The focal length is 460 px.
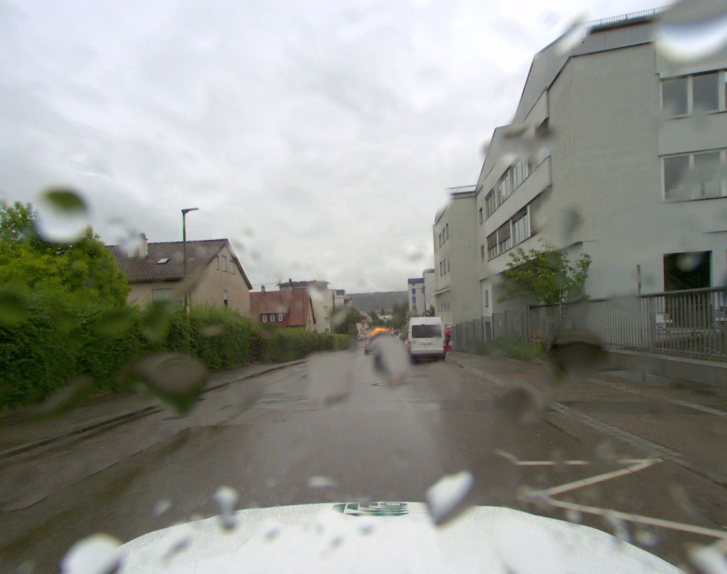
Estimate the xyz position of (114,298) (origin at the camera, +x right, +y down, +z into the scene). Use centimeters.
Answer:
(-775, 40, 1438)

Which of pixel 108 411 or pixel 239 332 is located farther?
pixel 239 332

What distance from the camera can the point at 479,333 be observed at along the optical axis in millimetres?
27247

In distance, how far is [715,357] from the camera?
9.53m

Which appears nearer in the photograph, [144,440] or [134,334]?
[144,440]

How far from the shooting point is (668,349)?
36.5 feet

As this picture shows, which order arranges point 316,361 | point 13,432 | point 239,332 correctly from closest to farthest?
point 13,432 → point 239,332 → point 316,361

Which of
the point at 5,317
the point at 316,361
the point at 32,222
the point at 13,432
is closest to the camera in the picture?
the point at 13,432

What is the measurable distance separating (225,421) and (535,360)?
507 inches

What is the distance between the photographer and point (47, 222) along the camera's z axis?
44.9 feet

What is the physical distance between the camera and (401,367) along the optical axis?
19.5 m

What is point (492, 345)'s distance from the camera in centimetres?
2559

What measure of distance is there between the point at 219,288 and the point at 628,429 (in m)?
29.5

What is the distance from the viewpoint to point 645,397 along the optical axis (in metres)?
9.35

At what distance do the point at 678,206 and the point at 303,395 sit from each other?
1752cm

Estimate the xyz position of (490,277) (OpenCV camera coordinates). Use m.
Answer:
(11.00, -0.67, 40.36)

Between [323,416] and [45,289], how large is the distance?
736 cm

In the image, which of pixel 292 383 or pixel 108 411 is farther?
pixel 292 383

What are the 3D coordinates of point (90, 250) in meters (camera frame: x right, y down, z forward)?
(-8.24, -1.03, 14.05)

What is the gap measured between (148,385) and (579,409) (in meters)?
12.1

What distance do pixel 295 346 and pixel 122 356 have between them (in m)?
23.0

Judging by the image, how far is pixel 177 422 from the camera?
856 centimetres

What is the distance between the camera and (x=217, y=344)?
20017 mm
